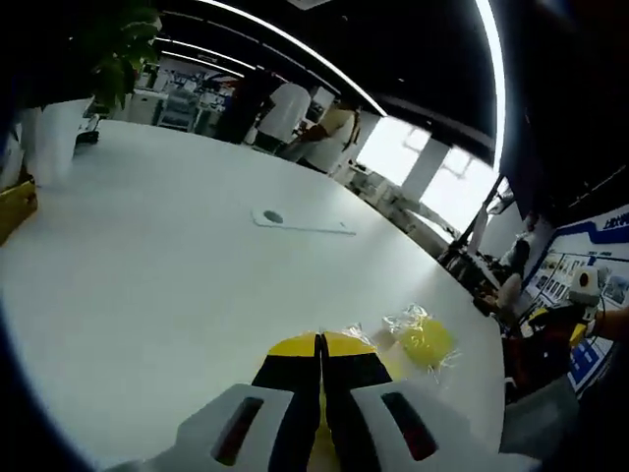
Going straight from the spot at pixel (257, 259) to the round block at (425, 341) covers 24.4 centimetres.
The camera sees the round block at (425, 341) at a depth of 21.6 centimetres.
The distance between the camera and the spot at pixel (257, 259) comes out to 26.2 centimetres.
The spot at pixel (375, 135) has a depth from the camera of 519.8 centimetres.
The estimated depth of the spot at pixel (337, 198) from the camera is 80.4 centimetres.
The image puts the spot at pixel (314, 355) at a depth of 7.8 centimetres.
